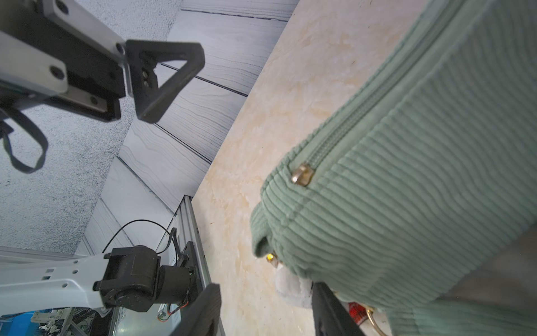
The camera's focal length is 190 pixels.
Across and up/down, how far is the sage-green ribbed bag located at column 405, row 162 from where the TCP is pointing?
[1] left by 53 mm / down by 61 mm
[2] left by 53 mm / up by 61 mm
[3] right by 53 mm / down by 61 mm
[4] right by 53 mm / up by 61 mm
4

